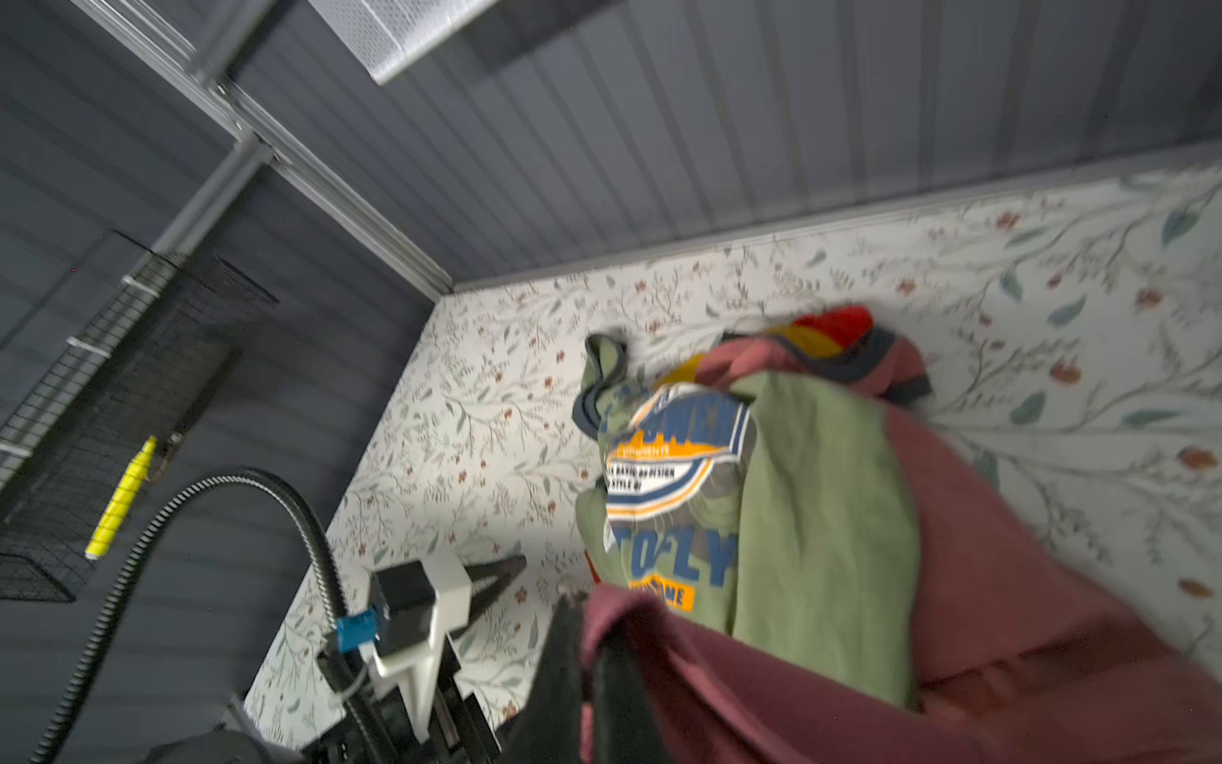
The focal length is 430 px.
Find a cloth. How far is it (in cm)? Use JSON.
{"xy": [795, 574], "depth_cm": 21.8}
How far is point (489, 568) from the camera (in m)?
0.335
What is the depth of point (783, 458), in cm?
23.5
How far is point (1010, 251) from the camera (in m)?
0.368
